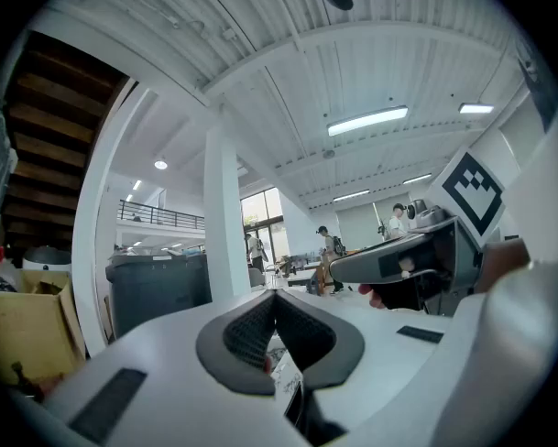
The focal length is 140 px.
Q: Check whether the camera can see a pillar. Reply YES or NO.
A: YES
